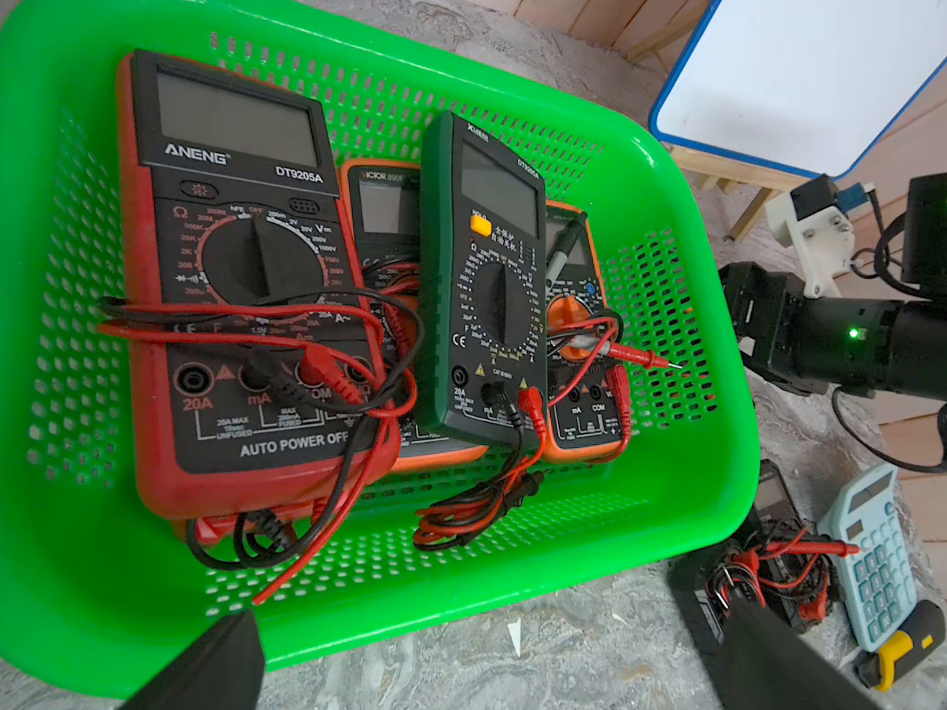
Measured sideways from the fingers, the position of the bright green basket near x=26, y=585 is 13.1 cm to the left.
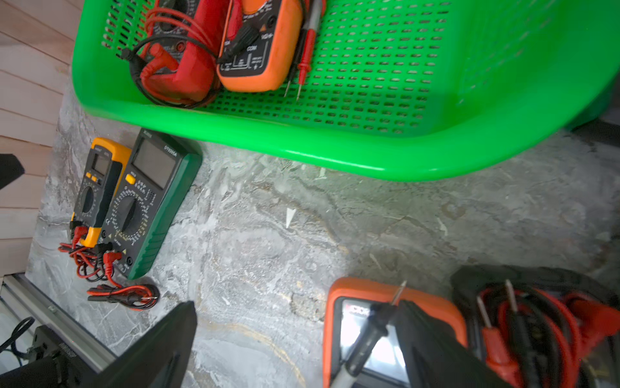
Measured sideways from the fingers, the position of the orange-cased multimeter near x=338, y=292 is 2.7 cm to the right.
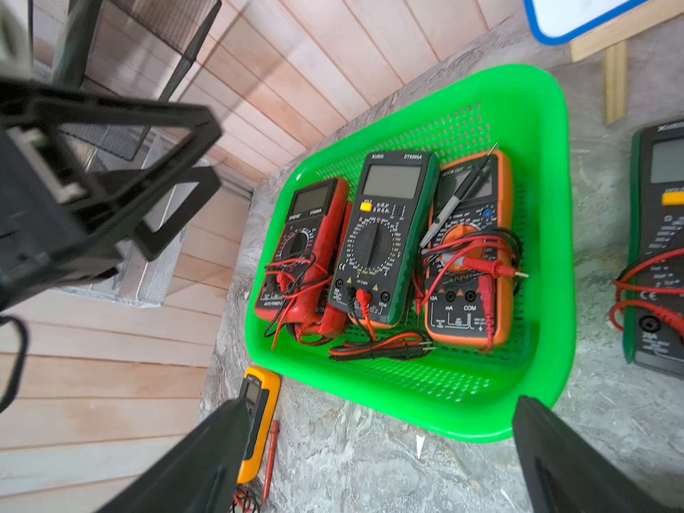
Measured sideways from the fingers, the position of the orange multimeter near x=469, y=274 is 7.3 cm to the right.
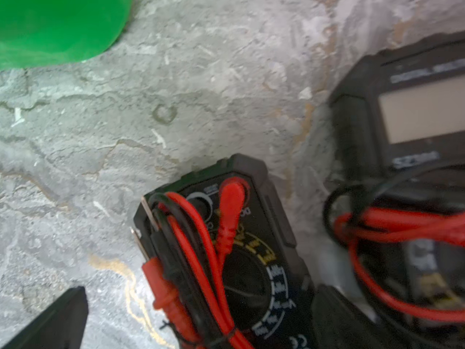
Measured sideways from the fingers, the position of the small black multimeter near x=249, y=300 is 1.8 cm to the right.
